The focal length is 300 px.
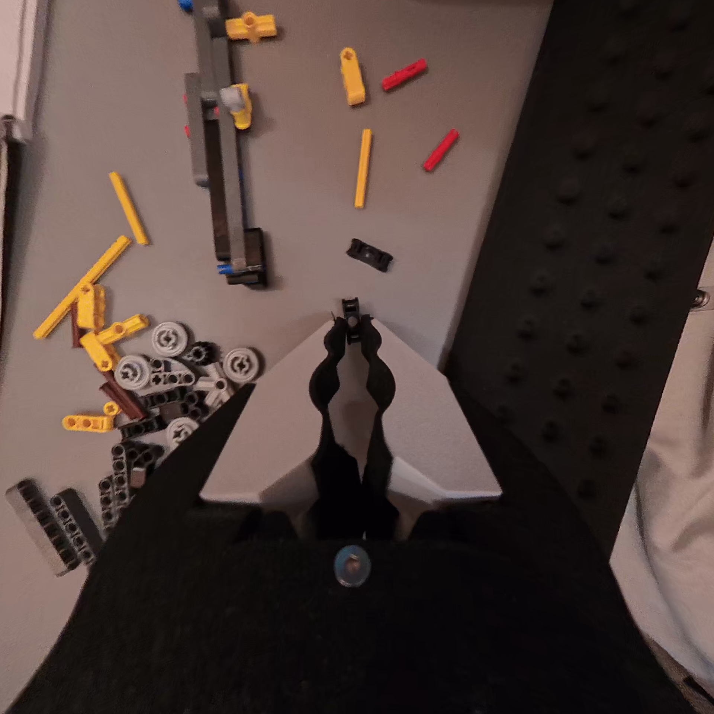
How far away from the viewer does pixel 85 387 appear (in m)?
0.163

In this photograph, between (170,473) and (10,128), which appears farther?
(10,128)

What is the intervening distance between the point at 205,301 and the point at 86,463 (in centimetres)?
11.1

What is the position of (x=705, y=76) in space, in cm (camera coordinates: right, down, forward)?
(15.6, -12.5, 13.4)

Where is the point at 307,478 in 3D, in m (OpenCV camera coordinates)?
(-0.011, 0.028, 0.068)

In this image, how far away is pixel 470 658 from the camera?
4.0cm

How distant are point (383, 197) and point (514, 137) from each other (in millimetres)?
72

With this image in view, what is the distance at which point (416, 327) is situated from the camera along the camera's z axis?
16.0cm

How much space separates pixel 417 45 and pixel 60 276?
0.738ft

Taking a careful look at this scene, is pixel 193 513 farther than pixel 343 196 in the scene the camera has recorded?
No

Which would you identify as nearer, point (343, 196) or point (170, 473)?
point (170, 473)

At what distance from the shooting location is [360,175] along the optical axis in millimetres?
154

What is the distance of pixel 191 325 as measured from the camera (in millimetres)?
162

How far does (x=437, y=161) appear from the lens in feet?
0.501

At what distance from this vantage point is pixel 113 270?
16.1 centimetres

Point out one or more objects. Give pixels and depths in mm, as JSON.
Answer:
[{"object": "grey bench", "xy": [309, 193], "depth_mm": 159}, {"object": "small black connector", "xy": [351, 319], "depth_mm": 147}, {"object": "yellow beam", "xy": [352, 76], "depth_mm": 149}, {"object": "yellow axle", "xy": [363, 168], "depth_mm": 153}]

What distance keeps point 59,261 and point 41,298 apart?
0.022 m

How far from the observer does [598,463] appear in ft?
0.462
